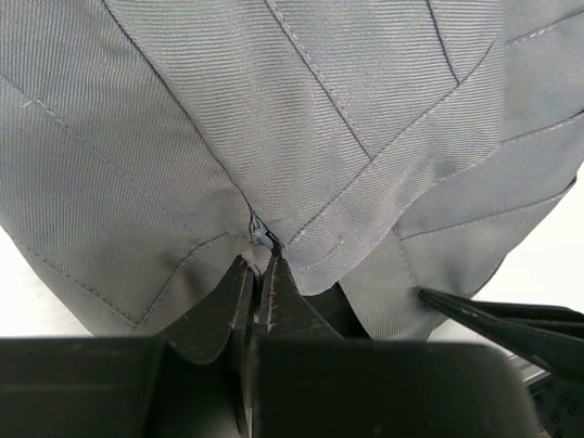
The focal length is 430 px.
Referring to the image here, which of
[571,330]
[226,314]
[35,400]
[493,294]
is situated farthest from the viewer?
[493,294]

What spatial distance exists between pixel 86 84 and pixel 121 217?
47mm

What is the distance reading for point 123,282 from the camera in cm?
16.1

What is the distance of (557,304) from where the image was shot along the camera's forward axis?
36.8 centimetres

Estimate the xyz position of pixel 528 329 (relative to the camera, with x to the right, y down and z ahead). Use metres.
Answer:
(0.106, 0.049, 0.191)

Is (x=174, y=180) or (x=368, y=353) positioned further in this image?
(x=174, y=180)

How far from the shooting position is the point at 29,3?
113mm

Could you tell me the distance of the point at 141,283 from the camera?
0.164 meters

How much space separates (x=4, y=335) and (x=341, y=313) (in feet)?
0.529

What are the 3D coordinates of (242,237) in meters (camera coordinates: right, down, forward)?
(-0.019, 0.008, 0.167)

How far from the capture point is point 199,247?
0.546 ft

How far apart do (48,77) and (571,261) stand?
39.0 centimetres

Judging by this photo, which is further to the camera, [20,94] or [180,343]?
[20,94]

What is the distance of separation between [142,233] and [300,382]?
0.444 ft

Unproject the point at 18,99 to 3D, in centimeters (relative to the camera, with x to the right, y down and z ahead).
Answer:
(-8.2, -3.6, 12.4)

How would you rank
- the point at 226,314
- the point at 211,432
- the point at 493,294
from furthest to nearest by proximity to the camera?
the point at 493,294 → the point at 226,314 → the point at 211,432

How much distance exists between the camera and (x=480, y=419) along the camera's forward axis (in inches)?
1.19

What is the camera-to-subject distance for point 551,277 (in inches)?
13.69

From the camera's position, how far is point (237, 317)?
0.091 metres

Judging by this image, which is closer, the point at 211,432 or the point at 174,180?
the point at 211,432

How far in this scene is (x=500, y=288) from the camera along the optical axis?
1.055 ft

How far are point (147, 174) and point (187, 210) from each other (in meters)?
0.020

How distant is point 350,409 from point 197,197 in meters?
0.132
